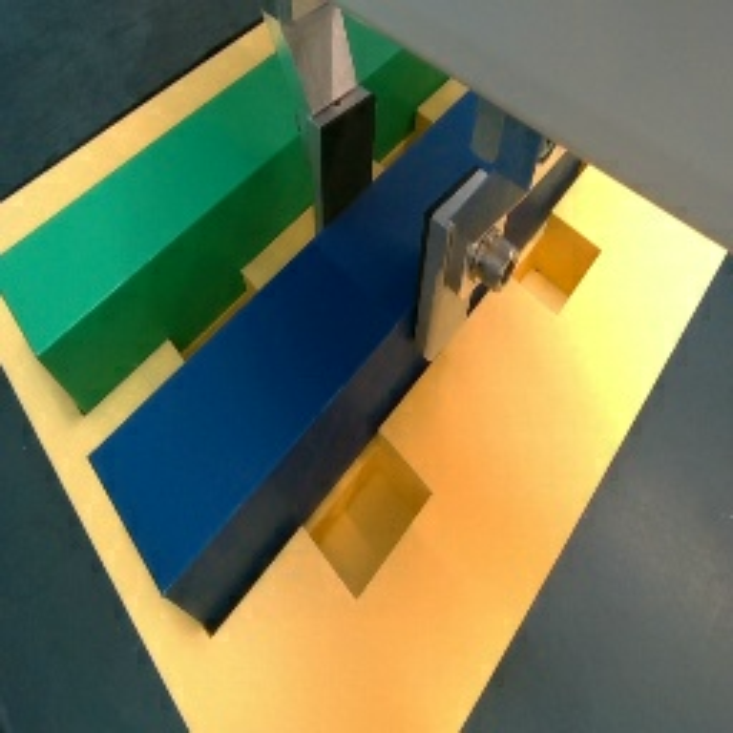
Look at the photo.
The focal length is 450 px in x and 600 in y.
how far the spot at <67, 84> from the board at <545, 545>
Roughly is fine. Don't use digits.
Thirteen inches
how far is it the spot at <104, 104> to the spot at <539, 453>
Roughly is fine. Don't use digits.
Twelve inches
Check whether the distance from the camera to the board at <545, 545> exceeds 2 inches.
Yep
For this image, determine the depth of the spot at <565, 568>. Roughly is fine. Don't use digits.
Seven inches
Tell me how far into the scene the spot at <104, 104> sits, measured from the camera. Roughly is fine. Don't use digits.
Eleven inches
